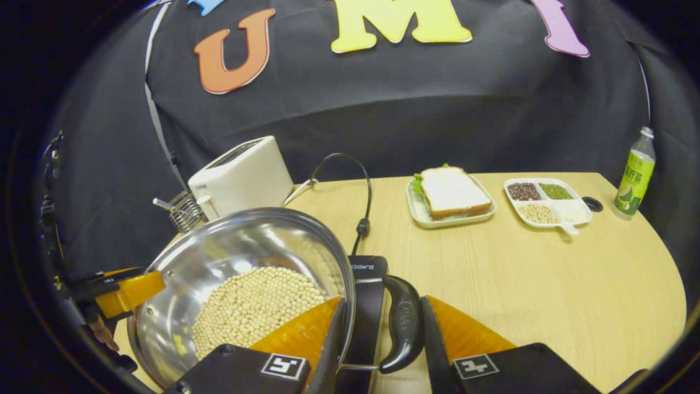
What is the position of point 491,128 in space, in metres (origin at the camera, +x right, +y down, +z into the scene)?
(0.361, -0.213, 0.499)

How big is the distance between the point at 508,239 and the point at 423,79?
45.6cm

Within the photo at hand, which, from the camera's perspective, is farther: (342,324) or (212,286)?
(212,286)

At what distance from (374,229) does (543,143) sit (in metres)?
0.564

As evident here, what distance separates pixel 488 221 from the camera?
32.7 cm

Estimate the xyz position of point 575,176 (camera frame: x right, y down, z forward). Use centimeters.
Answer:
(54.2, -7.1, 36.1)

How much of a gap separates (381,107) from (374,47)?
0.188 metres

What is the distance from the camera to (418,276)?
0.271 meters

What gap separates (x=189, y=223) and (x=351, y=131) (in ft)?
1.620

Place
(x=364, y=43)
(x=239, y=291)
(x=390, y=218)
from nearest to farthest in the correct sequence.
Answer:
(x=239, y=291) < (x=390, y=218) < (x=364, y=43)

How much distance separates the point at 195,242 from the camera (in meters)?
0.243

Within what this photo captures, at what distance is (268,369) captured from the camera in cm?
5.7

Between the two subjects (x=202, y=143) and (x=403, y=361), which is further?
(x=202, y=143)

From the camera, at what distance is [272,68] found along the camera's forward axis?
0.520 m

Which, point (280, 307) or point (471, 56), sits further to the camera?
point (471, 56)

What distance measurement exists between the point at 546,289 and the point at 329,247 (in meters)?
0.270

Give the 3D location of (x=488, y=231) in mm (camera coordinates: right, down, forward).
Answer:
(211, 59, 308)

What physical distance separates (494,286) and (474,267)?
0.142 ft

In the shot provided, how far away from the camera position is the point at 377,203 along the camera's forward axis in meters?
0.444

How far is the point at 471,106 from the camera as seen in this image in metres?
0.485

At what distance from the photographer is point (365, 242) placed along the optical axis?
35.4 cm

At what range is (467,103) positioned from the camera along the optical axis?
0.484 metres

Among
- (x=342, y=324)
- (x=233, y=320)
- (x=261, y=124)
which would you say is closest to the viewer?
(x=342, y=324)
